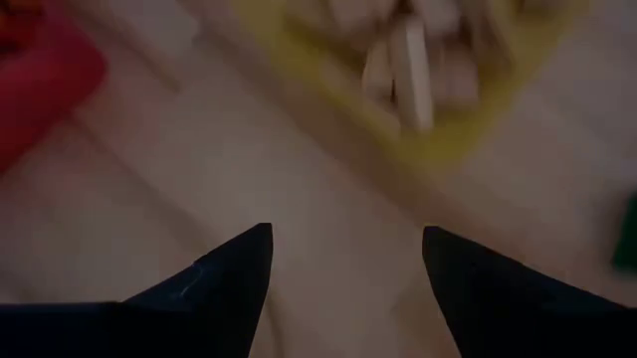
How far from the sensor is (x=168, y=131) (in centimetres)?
26.9

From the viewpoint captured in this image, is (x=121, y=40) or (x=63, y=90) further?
(x=121, y=40)

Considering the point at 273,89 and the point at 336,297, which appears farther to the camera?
the point at 273,89

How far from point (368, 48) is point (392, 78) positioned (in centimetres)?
3.0

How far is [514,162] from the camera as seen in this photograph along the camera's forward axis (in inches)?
9.71

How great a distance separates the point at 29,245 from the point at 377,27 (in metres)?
0.331

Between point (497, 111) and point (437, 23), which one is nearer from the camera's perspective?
point (437, 23)

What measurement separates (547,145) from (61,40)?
1.202 feet

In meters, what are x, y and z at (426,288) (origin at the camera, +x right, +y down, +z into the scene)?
(0.078, 0.080, 0.239)

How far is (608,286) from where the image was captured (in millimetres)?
230

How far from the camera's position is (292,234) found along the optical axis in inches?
9.89

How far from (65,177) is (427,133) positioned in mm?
302

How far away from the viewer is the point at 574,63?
25.3 cm

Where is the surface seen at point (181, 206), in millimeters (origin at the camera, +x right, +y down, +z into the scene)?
(-112, 21, 260)

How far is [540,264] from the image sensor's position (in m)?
0.236

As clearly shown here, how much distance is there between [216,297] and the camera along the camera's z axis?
63 millimetres

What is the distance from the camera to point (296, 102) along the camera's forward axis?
264mm

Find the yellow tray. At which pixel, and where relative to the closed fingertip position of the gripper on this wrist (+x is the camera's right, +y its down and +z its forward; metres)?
[437, 149], offset (0.080, -0.043, 0.143)
